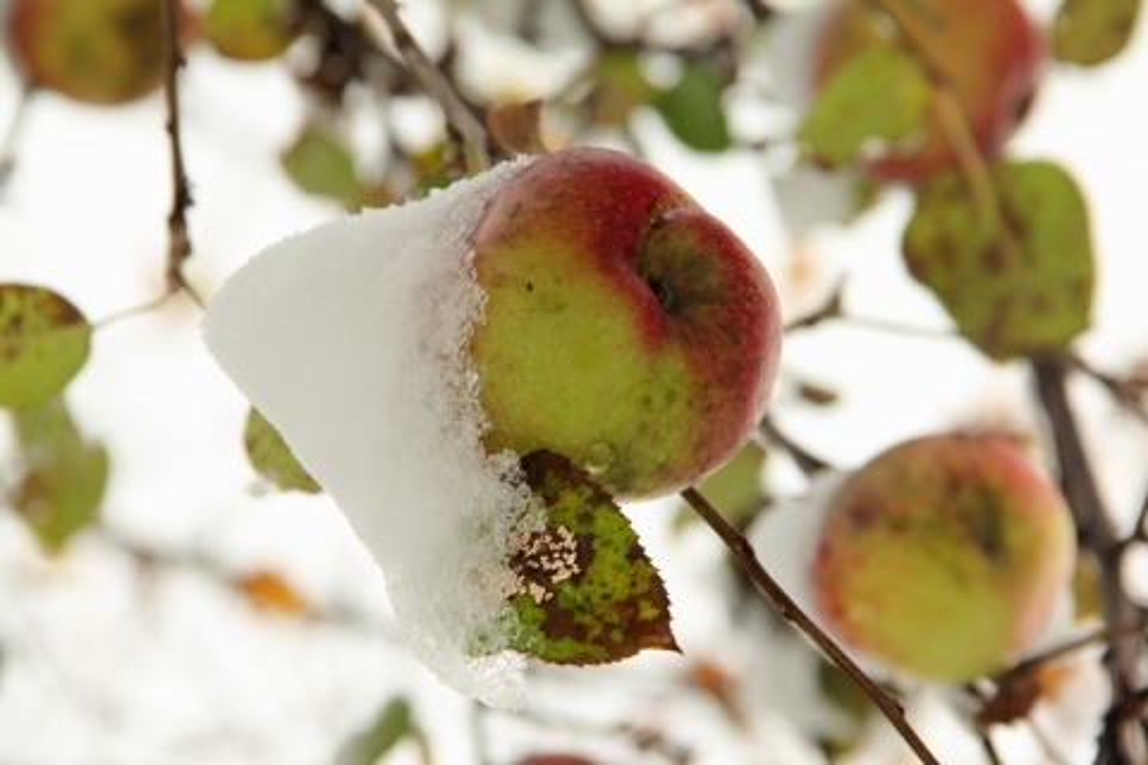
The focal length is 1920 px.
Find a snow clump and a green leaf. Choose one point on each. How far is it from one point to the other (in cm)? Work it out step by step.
Snow clump: pixel (391, 414), depth ≈ 36.8 cm
Green leaf: pixel (584, 574), depth ≈ 35.6 cm
Difference in the image plane ≈ 4.7 cm
Depth difference = 36.8 − 35.6 = 1.2 cm
Total distance = √(difference in the image plane² + depth difference²) = √(4.7² + 1.2²) = 4.9 cm
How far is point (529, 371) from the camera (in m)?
0.35
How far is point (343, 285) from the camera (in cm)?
37.7
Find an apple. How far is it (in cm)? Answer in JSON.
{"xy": [618, 323], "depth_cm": 36.2}
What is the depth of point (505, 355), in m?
0.36
